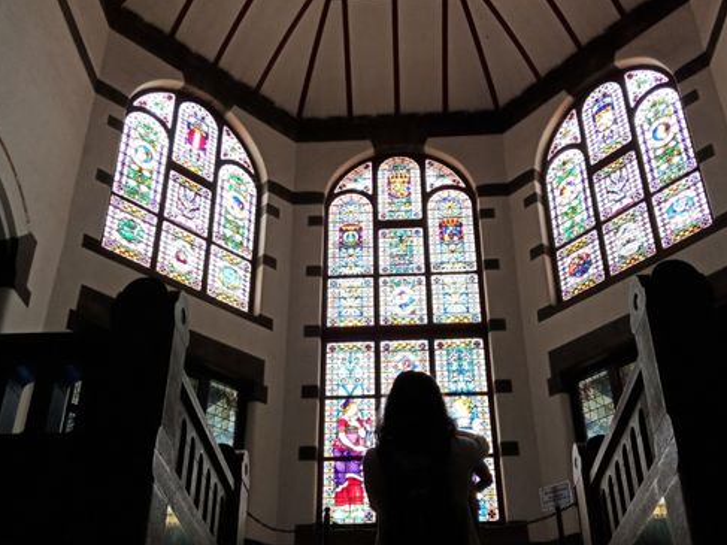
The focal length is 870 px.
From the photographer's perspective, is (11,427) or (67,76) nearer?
(11,427)

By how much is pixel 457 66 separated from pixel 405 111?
923 millimetres

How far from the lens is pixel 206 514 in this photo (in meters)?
4.85

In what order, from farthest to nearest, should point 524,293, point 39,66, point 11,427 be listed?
1. point 524,293
2. point 39,66
3. point 11,427

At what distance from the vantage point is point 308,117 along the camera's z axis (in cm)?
1205

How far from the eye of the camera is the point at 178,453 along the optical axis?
410 cm

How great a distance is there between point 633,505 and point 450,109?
857 centimetres

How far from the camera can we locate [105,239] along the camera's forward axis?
30.2ft

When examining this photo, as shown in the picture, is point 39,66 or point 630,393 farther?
point 39,66

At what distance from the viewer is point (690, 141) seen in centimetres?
952

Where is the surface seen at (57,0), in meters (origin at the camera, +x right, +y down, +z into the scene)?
(-3.12, -2.76, 8.97)

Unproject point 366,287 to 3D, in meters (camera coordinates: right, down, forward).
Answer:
(0.04, 0.19, 10.80)

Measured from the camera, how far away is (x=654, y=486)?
143 inches

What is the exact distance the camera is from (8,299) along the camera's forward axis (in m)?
7.71

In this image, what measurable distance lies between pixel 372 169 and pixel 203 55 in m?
2.63

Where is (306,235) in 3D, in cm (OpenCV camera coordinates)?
(-72, -47, 1107)

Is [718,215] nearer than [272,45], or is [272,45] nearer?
[718,215]

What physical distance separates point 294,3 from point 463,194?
3.26 m

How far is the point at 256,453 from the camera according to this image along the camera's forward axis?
9.19 m

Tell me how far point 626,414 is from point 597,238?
5.98 meters

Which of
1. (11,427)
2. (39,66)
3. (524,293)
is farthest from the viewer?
(524,293)

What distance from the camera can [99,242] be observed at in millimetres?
9052

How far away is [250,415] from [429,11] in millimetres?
5715
